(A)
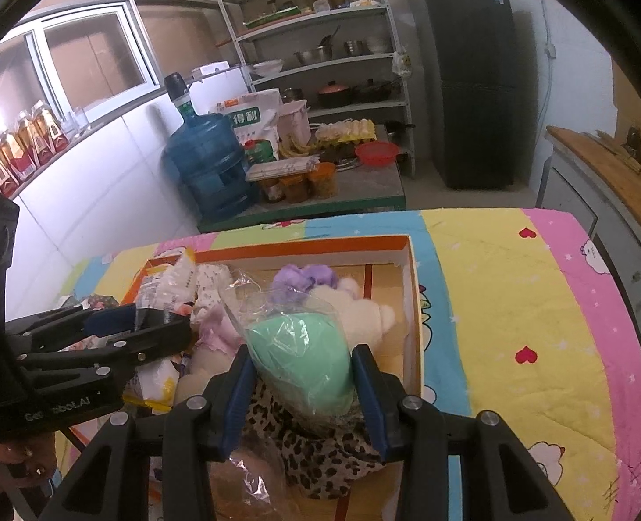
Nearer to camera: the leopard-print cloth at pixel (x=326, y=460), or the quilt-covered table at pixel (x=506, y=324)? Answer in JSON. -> {"value": "leopard-print cloth"}
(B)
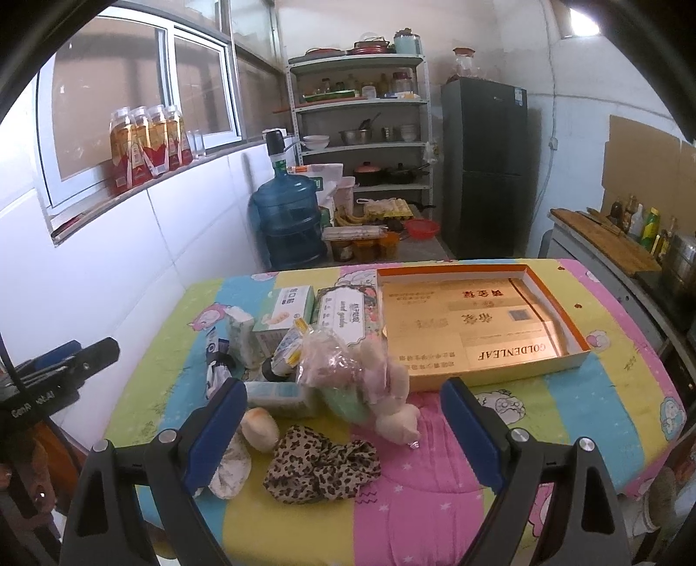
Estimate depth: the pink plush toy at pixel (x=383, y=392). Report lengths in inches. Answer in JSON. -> {"value_in": 8.9}
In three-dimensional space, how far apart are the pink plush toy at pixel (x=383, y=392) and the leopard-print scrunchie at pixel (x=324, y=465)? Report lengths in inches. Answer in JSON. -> {"value_in": 3.5}
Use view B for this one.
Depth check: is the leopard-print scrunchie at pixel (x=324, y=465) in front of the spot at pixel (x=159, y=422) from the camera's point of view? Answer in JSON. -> {"value": true}
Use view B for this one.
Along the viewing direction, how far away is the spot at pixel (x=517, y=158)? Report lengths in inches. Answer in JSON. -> {"value_in": 58.4}
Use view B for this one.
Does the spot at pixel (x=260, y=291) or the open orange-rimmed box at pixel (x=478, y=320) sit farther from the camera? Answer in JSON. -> {"value": "spot at pixel (x=260, y=291)"}
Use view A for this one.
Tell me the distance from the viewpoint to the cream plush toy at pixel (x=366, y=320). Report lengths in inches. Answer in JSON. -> {"value_in": 5.9}
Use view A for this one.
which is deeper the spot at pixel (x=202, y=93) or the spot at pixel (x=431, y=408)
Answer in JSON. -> {"value": "spot at pixel (x=202, y=93)"}
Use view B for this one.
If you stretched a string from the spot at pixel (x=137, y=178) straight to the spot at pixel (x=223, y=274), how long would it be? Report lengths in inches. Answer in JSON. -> {"value_in": 16.9}
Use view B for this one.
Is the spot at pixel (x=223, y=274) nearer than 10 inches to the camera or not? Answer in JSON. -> {"value": false}
